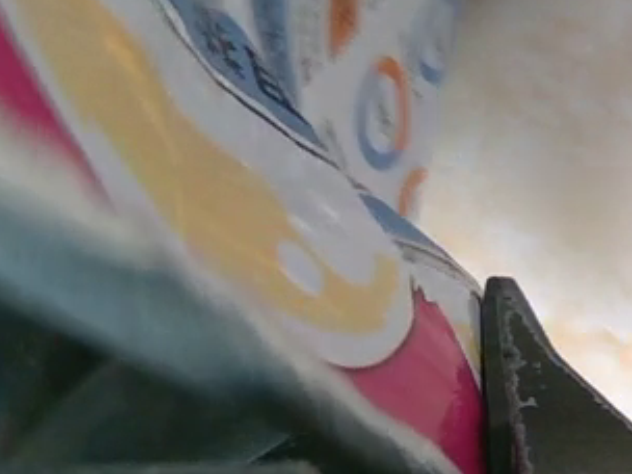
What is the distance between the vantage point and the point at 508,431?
8.5 centimetres

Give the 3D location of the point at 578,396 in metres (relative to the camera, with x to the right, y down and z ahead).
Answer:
(0.027, 0.017, 0.092)

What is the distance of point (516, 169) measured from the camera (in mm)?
254

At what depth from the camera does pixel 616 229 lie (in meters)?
0.228

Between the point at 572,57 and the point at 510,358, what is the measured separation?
14.6 cm

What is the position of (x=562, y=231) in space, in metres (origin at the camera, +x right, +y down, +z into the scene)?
(0.068, -0.001, 0.244)

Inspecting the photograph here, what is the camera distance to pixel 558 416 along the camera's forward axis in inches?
3.40

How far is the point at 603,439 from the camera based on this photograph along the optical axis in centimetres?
8.0

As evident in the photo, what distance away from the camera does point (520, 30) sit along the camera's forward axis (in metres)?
0.241

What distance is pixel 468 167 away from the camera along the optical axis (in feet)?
0.884

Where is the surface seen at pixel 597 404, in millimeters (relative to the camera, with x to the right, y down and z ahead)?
(29, 17, 90)

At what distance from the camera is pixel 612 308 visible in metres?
0.235

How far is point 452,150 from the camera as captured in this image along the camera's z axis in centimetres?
27.5
